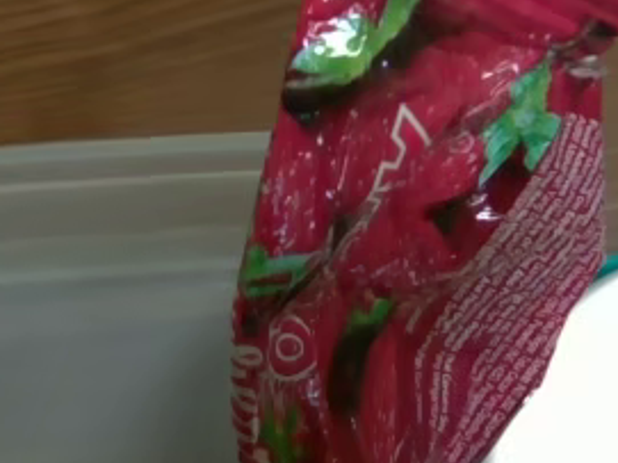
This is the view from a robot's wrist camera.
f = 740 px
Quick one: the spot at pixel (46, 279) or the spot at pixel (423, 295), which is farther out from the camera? the spot at pixel (46, 279)
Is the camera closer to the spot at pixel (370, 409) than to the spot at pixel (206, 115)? yes
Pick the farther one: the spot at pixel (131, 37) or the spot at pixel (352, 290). the spot at pixel (131, 37)
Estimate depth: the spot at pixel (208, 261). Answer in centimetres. about 29.1 cm
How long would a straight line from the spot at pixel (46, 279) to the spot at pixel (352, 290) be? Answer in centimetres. about 23.4 cm
